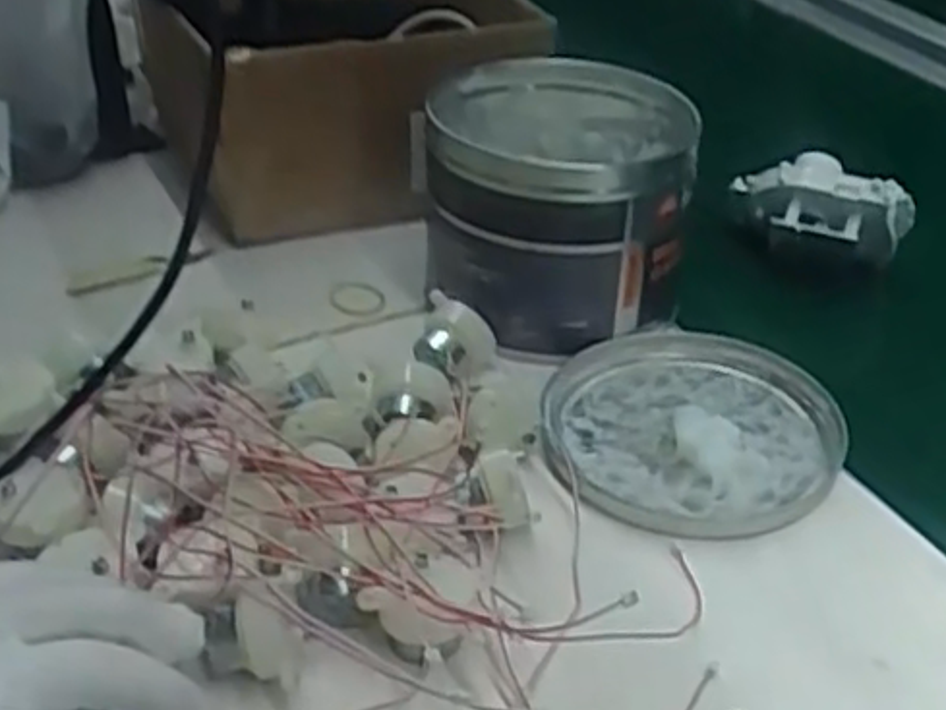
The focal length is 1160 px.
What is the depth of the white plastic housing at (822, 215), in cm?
64.8
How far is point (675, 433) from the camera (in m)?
0.503
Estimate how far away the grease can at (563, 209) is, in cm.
56.7
